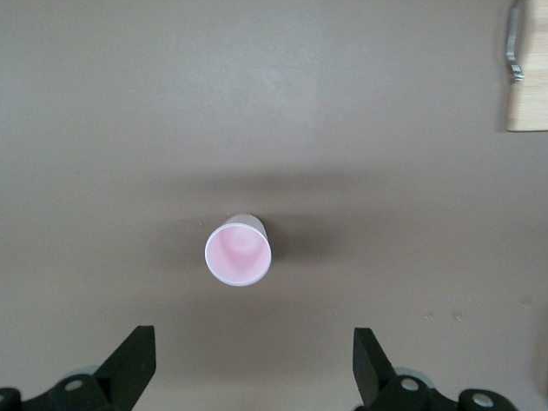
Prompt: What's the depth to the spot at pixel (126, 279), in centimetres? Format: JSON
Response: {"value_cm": 48}

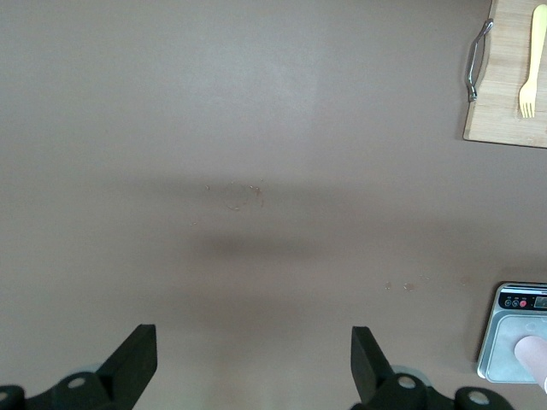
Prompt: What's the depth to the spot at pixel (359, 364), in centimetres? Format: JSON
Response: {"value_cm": 14}

